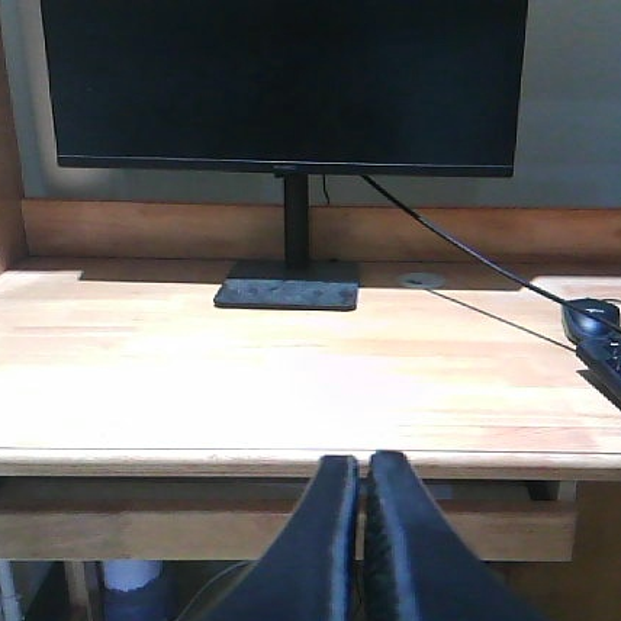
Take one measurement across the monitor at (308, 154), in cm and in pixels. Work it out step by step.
Physical span ≈ 52.3 cm
Edges: (57, 154), (514, 154)
Span in the image = 514 - 57 = 457 px
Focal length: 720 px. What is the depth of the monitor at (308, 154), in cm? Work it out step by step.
Distance = focal length * physical span / span in the image = 720 * 52.3 / 457 = 82.4 cm
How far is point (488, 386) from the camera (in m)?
0.670
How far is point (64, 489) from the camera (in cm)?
58.7
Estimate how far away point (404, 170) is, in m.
0.847
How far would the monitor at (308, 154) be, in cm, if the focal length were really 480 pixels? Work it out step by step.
Distance = focal length * physical span / span in the image = 480 * 52.3 / 457 = 54.9 cm
